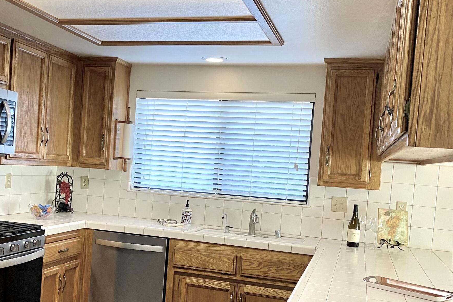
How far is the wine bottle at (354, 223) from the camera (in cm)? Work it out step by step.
Opposite edges: (356, 204), (352, 247)
Real size ≈ 30.2 cm
Size in the image = sqrt((356 - 352)^2 + (247 - 204)^2) = 43 px
Focal length ≈ 580 px
Depth = focal length * real size / size in the image = 580 * 30.2 / 43 = 407.3 cm
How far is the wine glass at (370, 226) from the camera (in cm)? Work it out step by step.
Opposite edges: (370, 216), (370, 247)
Real size ≈ 21.9 cm
Size in the image = 247 - 216 = 31 px
Depth = focal length * real size / size in the image = 580 * 21.9 / 31 = 409.7 cm
